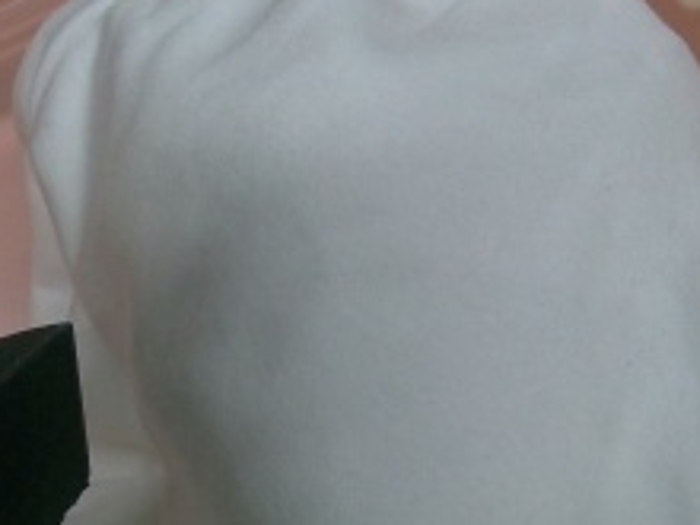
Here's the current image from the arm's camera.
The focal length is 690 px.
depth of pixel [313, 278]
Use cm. 7.8 cm
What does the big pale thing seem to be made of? Soft fabric
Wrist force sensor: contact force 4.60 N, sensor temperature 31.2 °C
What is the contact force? 4.60 N
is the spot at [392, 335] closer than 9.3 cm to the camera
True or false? true
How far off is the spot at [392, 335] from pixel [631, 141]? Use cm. 4.4 cm
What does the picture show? A blurry close-up of pale grey-white fabric with a dark object at the lower left and pinkish areas at the upper edges.
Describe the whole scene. Pale, softly creased fabric fills most of the view. A dark, angular object, possibly part of the gripper, pokes in at the lower left. Pinkish surfaces show along the left edge and in the top corners.
